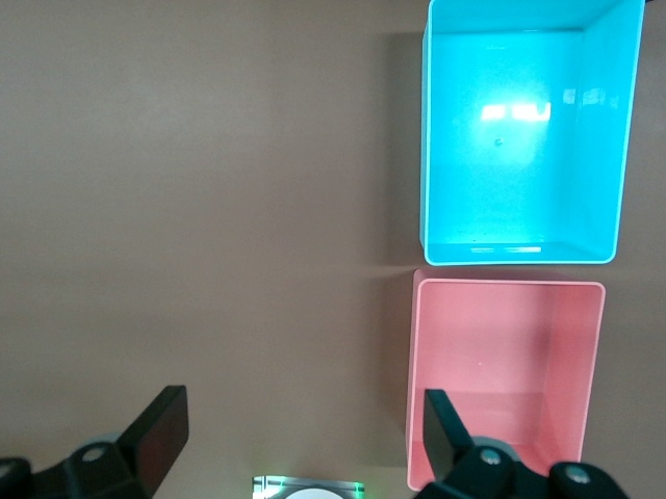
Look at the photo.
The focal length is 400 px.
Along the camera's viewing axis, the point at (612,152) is 48.3 centimetres out.
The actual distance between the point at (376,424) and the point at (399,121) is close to 48.7 centimetres.
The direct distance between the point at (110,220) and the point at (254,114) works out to 28.1 centimetres.
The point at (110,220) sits 62.6 centimetres from the camera.
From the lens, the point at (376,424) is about 67.0 centimetres away.
